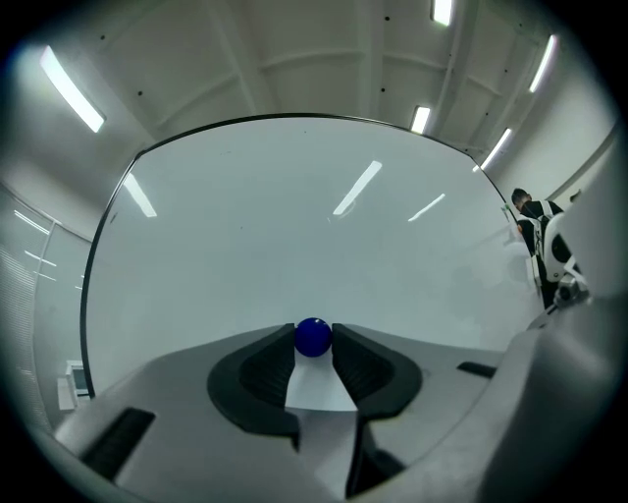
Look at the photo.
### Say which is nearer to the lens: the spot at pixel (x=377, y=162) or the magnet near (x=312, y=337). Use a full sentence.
Of the two, the spot at pixel (x=377, y=162) and the magnet near (x=312, y=337), the one nearest the camera is the magnet near (x=312, y=337).

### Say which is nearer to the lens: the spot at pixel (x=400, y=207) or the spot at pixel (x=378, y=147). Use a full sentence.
Of the two, the spot at pixel (x=400, y=207) and the spot at pixel (x=378, y=147), the one nearest the camera is the spot at pixel (x=400, y=207).

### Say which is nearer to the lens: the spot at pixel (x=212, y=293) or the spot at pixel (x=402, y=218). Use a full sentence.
Of the two, the spot at pixel (x=212, y=293) and the spot at pixel (x=402, y=218), the one nearest the camera is the spot at pixel (x=212, y=293).

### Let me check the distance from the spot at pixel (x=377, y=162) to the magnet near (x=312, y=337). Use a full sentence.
The real-world distance between the spot at pixel (x=377, y=162) and the magnet near (x=312, y=337) is approximately 26.7 cm.

